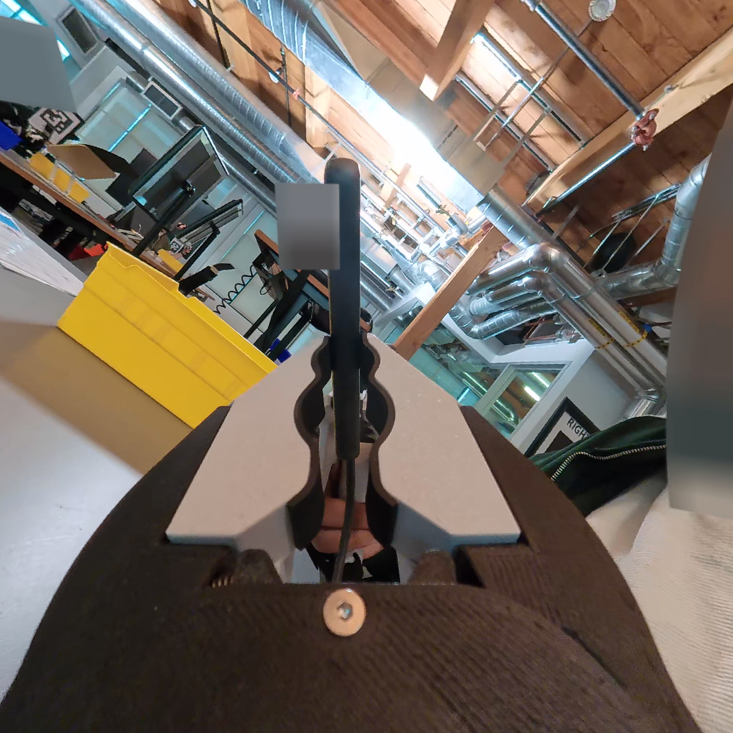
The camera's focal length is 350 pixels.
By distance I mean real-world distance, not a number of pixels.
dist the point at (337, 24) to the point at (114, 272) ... 3.01 m
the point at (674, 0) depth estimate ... 1.90 m
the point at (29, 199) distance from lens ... 1.90 m
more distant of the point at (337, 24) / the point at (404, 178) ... the point at (404, 178)
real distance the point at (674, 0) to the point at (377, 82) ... 1.61 m
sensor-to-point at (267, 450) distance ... 0.08 m
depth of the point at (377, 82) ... 2.50 m
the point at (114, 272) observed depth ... 0.35 m
